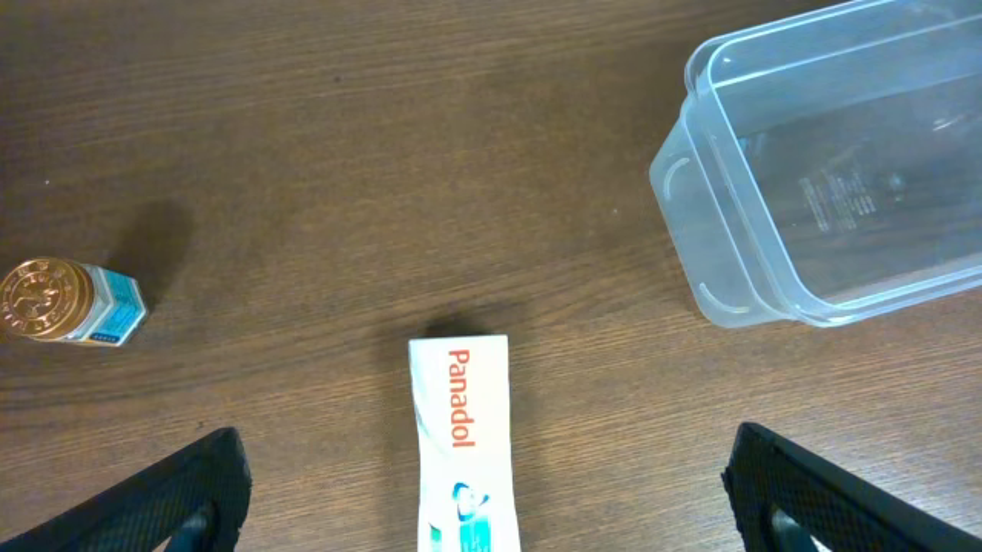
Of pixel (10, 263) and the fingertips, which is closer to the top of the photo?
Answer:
pixel (10, 263)
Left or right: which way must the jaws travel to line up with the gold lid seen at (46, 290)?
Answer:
left
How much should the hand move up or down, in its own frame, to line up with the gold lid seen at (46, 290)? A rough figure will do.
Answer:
down 4 centimeters
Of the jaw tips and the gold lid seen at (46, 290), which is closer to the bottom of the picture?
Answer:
the jaw tips
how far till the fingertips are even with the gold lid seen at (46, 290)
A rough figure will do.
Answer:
roughly 13 centimeters
